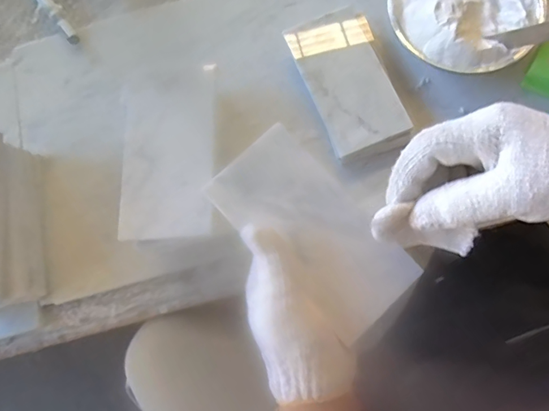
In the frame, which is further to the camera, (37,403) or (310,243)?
(37,403)

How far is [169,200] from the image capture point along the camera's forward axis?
1.215ft

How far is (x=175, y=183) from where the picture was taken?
1.225ft

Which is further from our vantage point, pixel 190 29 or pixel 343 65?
pixel 190 29

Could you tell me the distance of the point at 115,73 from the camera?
0.504 metres

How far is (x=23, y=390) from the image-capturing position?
1.213 metres

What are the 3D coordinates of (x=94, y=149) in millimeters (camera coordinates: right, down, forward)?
(-188, -58, 485)

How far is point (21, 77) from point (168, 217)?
29.1cm

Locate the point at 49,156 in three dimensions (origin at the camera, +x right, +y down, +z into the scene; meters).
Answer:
(-0.235, -0.052, 0.488)

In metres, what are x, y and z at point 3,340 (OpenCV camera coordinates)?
(-0.263, 0.132, 0.458)

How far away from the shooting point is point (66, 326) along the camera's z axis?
46.0 centimetres

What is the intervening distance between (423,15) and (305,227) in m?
0.258

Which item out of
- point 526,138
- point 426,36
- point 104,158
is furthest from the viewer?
point 104,158

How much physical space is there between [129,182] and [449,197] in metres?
0.252

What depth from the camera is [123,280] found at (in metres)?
0.457

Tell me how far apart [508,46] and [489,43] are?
0.83 inches

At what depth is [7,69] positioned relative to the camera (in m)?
0.527

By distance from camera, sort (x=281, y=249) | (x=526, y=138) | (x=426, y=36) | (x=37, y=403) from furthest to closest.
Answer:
1. (x=37, y=403)
2. (x=426, y=36)
3. (x=281, y=249)
4. (x=526, y=138)

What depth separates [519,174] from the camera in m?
0.246

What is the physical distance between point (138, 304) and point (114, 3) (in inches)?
13.60

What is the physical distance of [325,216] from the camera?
319 mm

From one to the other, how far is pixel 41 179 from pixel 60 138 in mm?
48

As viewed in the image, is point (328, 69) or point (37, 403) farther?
point (37, 403)
